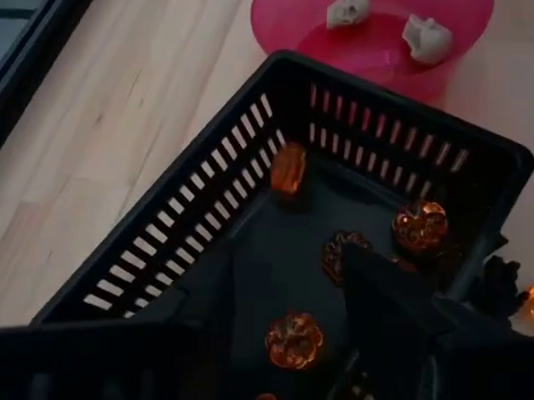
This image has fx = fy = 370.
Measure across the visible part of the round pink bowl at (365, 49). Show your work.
True span ~ 10.7 cm
Edge pixels: (260, 44), (472, 44)
Span in pixels = 472 - 260 = 212 px
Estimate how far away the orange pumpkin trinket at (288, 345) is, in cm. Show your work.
True span ~ 2.2 cm
Edge pixels: (269, 355), (319, 330)
Span in pixels = sqrt((319 - 269)**2 + (355 - 330)**2) = 56 px
Distance from the camera = focal length * true span / span in pixels = 370 * 2.2 / 56 = 14.5 cm
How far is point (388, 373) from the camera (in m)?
0.077
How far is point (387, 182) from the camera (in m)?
0.177
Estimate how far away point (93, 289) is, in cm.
14.3
